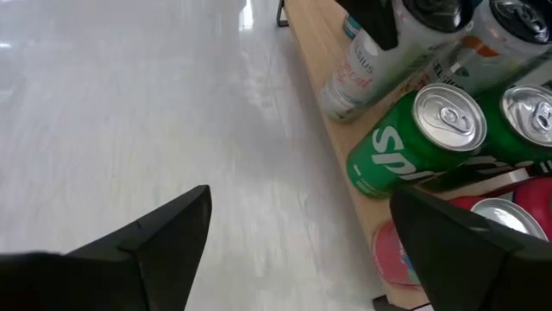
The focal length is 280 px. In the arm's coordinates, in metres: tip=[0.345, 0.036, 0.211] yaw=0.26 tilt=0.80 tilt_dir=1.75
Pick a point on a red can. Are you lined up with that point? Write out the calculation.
Red can: at (392, 260)
Where the gripper would land if lowered straight down: (267, 256)
Error right in the picture ≈ 0.102 m
Error up in the picture ≈ -0.010 m
Picture right, in the arm's axes = (cos(yaw), sin(yaw)) = (cos(0.26), sin(0.26)) = (0.966, 0.257)
Picture up, in the arm's axes = (-sin(yaw), cos(yaw)) = (-0.257, 0.966)
Move = error right × picture right + error up × picture up = 0.102 × (0.966, 0.257) + (-0.010) × (-0.257, 0.966) = (0.101, 0.017) m
Goal = tip + move = (0.345, 0.036) + (0.101, 0.017) = (0.446, 0.053) m
Distance to move = √(0.101² + 0.017²) = 0.102 m
Lined up (within 0.02 m)? 0.102 ≥ 0.02, so no
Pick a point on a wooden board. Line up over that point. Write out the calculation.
Wooden board: at (315, 15)
Where the gripper would land if lowered straight down: (267, 256)
Error right in the picture ≈ 0.057 m
Error up in the picture ≈ 0.309 m
Picture right, in the arm's axes = (cos(yaw), sin(yaw)) = (cos(0.26), sin(0.26)) = (0.966, 0.257)
Picture up, in the arm's axes = (-sin(yaw), cos(yaw)) = (-0.257, 0.966)
Move = error right × picture right + error up × picture up = 0.057 × (0.966, 0.257) + 0.309 × (-0.257, 0.966) = (-0.024, 0.313) m
Goal = tip + move = (0.345, 0.036) + (-0.024, 0.313) = (0.321, 0.349) m
Distance to move = √((-0.024)² + 0.313²) = 0.314 m
Lined up to begin with (within 0.02 m)? 0.314 ≥ 0.02, so no
